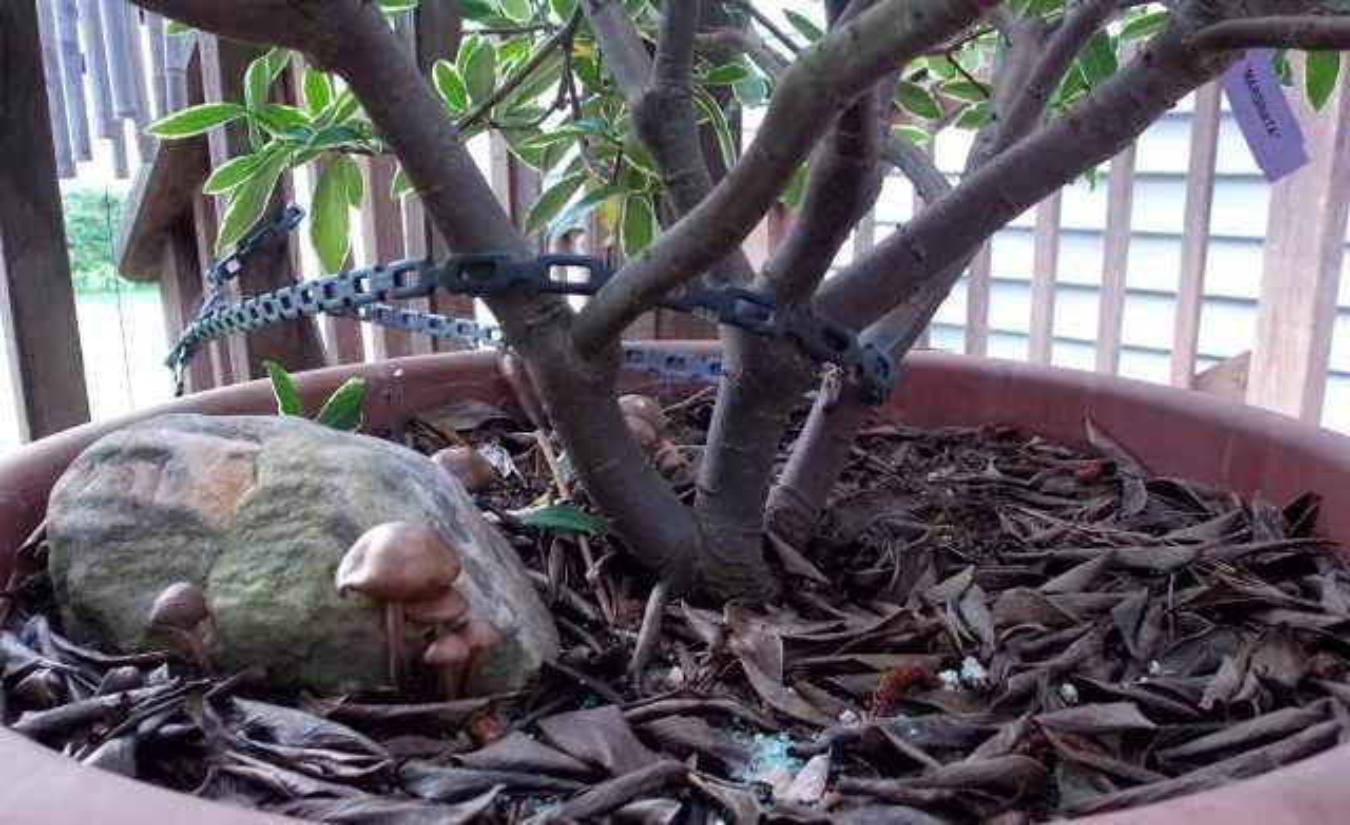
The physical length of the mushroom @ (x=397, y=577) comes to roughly 2.1 inches.
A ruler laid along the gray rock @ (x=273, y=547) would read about 7.1 inches.
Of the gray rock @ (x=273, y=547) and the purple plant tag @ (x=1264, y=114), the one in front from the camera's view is the gray rock.
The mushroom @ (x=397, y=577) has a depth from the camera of 21.5 inches.
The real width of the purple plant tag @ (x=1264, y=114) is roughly 0.9 inches.
